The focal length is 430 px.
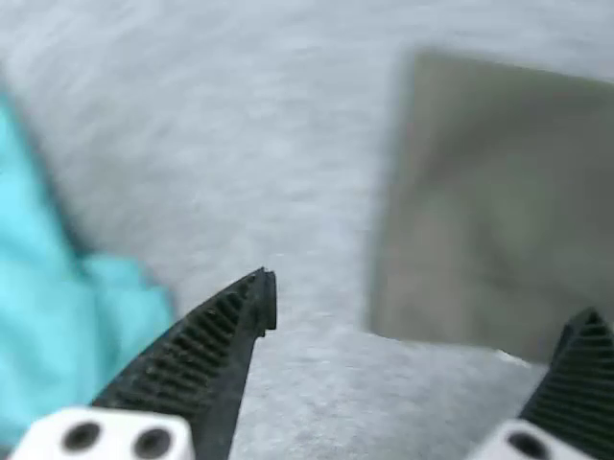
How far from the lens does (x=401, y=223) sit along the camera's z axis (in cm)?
24.8

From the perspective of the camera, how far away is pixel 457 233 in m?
0.248

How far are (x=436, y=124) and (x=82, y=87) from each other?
7.55 inches

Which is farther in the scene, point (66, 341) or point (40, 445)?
point (66, 341)

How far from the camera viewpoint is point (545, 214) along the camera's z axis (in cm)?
24.6

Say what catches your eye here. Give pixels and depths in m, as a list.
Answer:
- teal shirt (58, 317): 0.249 m
- olive shirt (489, 205): 0.245 m

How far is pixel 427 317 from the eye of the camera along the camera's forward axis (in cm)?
25.8

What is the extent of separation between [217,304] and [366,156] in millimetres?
150

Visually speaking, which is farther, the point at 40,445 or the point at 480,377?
the point at 480,377

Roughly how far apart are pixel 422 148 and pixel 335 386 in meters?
0.154

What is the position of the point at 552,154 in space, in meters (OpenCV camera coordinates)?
(0.136, -0.038, 0.239)

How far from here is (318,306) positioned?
0.856 feet

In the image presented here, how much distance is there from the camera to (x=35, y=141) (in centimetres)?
24.1

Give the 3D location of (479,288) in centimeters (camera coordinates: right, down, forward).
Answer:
(10.2, 3.7, 25.2)

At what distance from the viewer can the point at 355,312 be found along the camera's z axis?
26.1 cm

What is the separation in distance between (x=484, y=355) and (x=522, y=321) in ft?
0.102

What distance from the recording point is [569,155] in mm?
239

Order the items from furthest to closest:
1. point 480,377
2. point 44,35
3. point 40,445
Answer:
point 480,377, point 44,35, point 40,445
